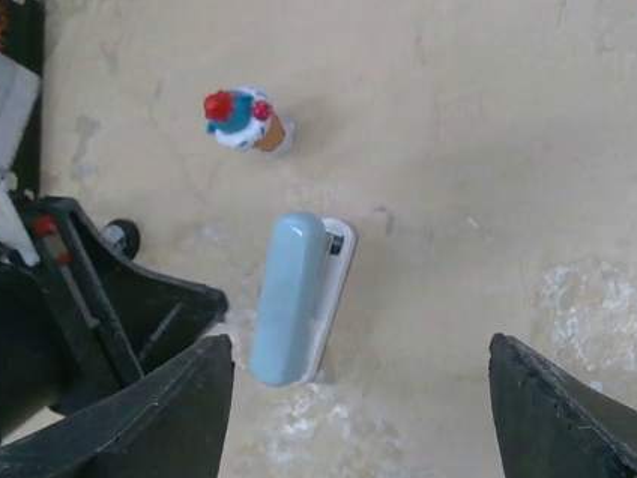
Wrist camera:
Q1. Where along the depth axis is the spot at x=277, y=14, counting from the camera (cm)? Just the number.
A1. 47.5

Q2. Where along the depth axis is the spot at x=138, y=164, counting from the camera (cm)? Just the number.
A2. 52.6

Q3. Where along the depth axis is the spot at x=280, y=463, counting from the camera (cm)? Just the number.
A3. 41.6

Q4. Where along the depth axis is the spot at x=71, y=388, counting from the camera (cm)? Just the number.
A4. 27.1

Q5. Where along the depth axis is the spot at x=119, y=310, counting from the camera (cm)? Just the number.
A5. 29.1

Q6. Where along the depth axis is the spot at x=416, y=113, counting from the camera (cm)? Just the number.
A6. 40.3

